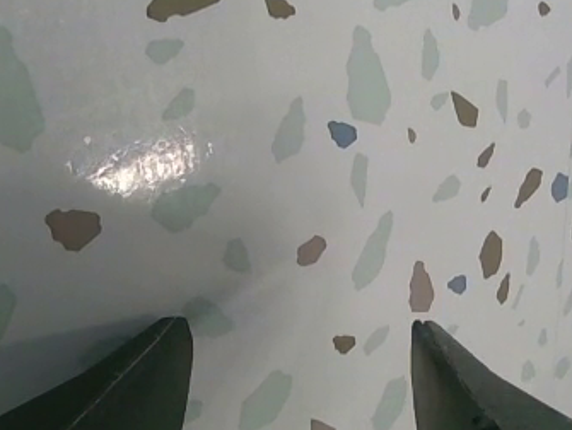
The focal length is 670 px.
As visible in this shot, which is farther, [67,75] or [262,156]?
[262,156]

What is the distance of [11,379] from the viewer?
13.0cm

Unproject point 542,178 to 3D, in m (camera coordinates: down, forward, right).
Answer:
(-0.014, 0.248, 0.098)

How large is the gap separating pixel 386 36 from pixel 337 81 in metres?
0.021

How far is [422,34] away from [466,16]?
0.82 inches

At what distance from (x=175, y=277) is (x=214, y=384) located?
33 millimetres

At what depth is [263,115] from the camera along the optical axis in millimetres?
154

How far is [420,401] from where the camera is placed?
130mm

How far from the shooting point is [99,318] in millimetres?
139

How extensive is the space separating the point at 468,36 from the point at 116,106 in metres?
0.114

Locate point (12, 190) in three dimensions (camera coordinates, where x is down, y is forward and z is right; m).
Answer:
(-0.004, 0.121, -0.048)

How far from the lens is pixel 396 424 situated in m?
0.223

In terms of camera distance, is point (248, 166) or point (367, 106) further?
point (367, 106)

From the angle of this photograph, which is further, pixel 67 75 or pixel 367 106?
pixel 367 106

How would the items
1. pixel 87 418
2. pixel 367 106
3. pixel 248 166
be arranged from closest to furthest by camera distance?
pixel 87 418 → pixel 248 166 → pixel 367 106

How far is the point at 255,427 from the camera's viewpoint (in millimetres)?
178

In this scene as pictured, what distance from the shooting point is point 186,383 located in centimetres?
14.6

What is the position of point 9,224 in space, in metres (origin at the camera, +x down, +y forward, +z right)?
(0.002, 0.123, -0.049)

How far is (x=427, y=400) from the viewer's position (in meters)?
0.123

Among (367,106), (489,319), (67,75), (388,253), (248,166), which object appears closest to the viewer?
(67,75)

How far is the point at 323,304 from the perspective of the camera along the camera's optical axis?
0.183 meters

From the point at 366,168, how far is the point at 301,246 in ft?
0.095

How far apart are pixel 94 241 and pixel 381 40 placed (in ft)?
0.292
